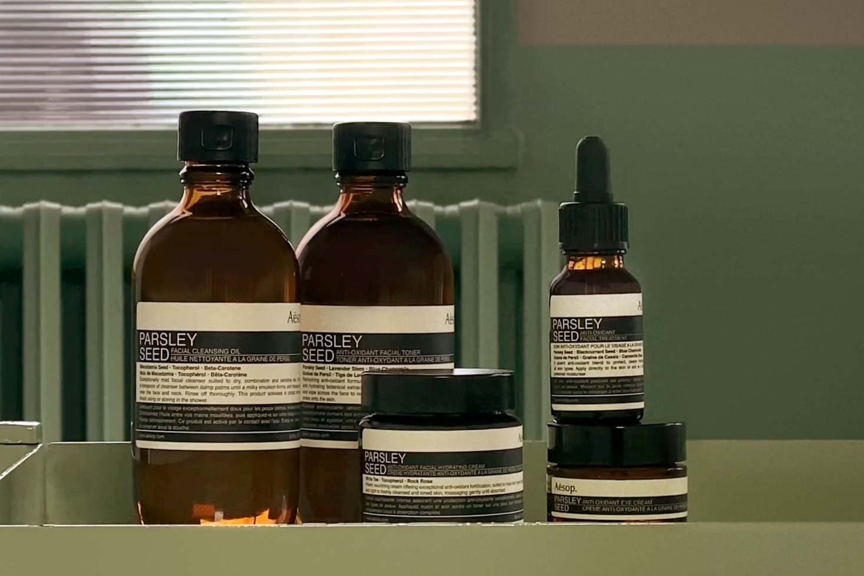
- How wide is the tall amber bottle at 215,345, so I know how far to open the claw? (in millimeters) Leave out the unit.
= 59
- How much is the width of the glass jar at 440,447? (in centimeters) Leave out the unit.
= 5.9
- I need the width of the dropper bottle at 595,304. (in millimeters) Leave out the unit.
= 38
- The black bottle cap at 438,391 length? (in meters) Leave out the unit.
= 0.055
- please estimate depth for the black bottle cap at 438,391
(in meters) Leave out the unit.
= 0.681
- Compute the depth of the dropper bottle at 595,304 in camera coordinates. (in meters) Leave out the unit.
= 0.765
